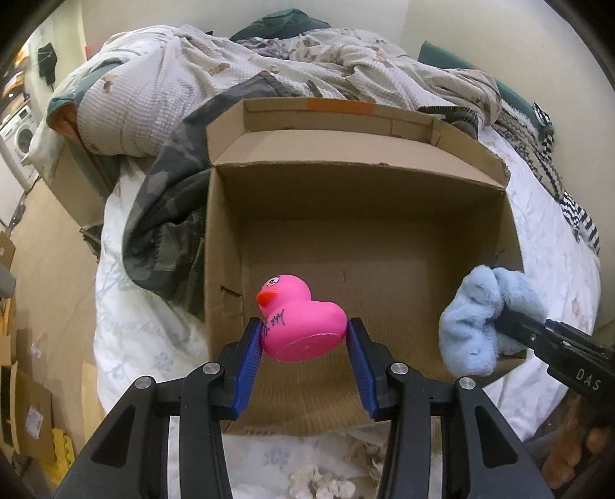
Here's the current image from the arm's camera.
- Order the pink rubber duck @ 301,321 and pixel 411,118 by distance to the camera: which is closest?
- The pink rubber duck @ 301,321 is closer to the camera.
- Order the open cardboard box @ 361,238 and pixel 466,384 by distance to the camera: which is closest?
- Pixel 466,384 is closer to the camera.
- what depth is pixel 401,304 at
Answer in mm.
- Estimated at 244 mm.
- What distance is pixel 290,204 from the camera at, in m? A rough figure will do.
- Estimated at 0.22 m.
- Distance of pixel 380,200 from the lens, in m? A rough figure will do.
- Roughly 0.22 m.
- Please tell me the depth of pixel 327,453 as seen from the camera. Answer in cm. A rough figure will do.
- Depth: 18 cm.
